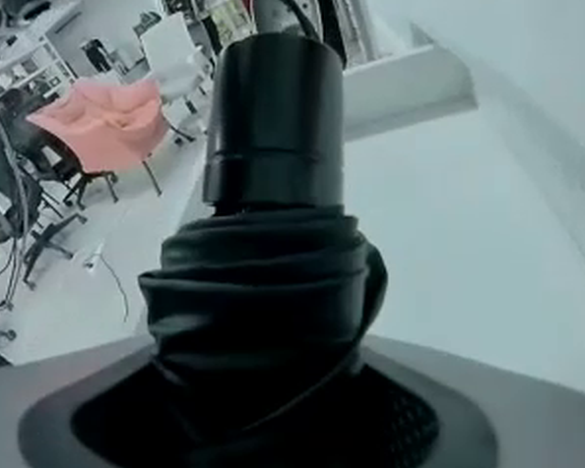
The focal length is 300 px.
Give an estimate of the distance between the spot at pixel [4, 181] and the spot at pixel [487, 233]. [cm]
219
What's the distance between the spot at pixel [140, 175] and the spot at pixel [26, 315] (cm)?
126
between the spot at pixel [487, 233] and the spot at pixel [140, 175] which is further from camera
spot at pixel [140, 175]
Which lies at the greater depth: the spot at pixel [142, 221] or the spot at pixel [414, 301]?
spot at pixel [142, 221]
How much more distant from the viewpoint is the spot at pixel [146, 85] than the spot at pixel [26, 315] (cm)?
34
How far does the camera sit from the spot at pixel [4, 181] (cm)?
131
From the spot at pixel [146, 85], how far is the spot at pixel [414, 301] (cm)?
219
